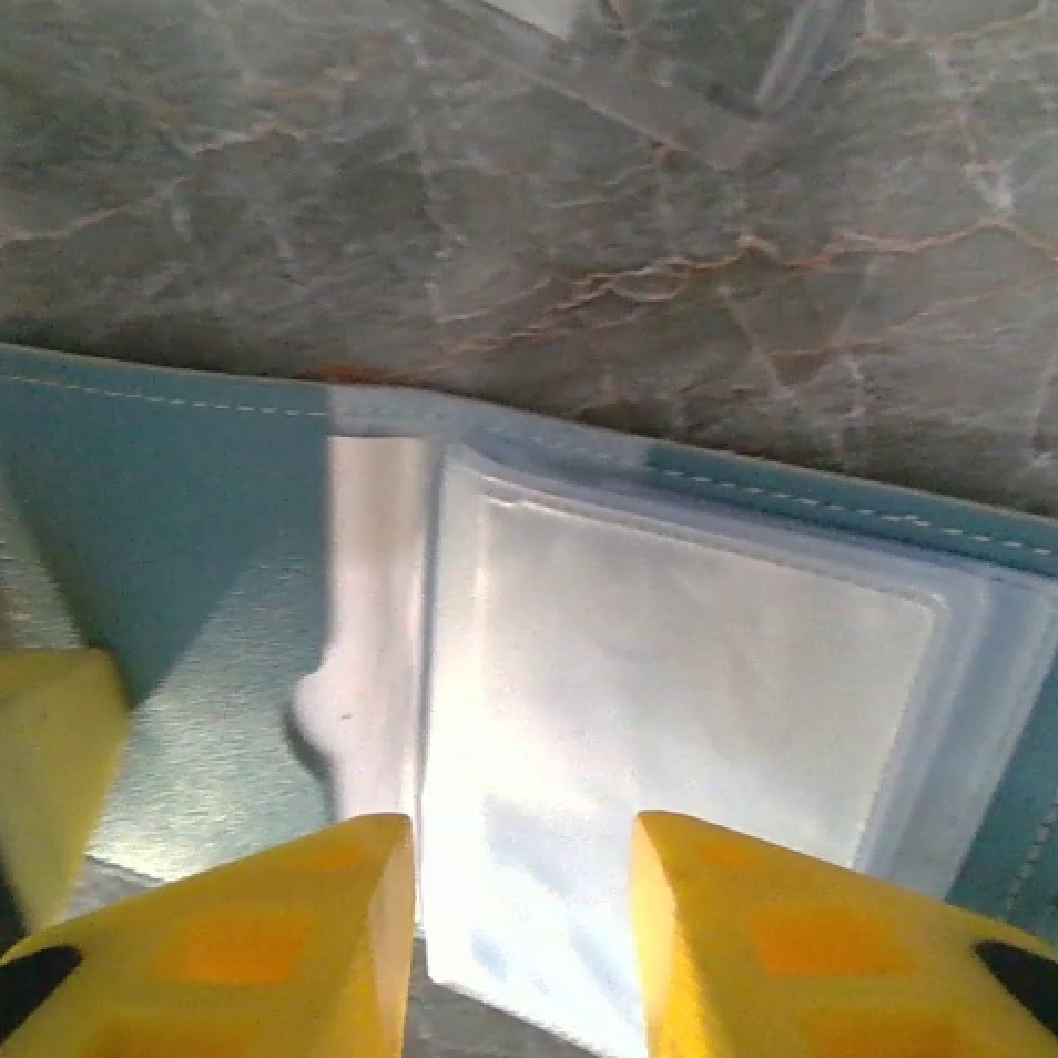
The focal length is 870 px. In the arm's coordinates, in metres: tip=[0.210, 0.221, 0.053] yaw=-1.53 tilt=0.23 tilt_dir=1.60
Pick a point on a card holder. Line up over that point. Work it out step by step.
Card holder: pixel (438, 608)
Spot straight below the gripper: (578, 669)
Error right in the image ≈ -0.022 m
Error up in the image ≈ 0.006 m
Image right, in the arm's axes = (cos(yaw), sin(yaw)) = (cos(-1.53), sin(-1.53)) = (0.041, -0.999)
Image up, in the arm's axes = (-sin(yaw), cos(yaw)) = (0.999, 0.041)
Move = error right · image right + error up · image up = -0.022 · (0.041, -0.999) + 0.006 · (0.999, 0.041) = (0.005, 0.022) m
Target = tip + move = (0.210, 0.221) + (0.005, 0.022) = (0.215, 0.243) m
Length of the move = √(0.005² + 0.022²) = 0.023 m
Lined up before moving (within 0.02 m)? 0.023 ≥ 0.02, so no
